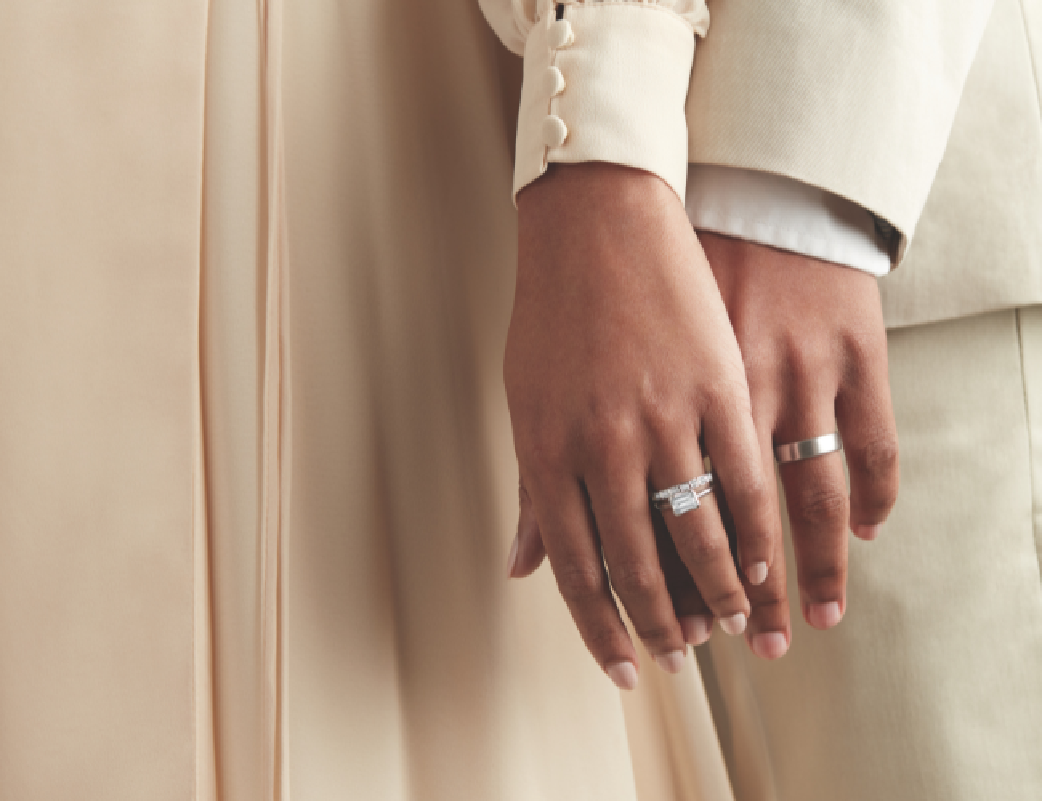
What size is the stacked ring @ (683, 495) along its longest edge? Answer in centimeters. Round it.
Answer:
About 2 centimeters.
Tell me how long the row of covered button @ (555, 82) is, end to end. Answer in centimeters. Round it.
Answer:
About 4 centimeters.
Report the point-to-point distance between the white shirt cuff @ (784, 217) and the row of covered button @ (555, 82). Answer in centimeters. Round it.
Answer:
About 9 centimeters.
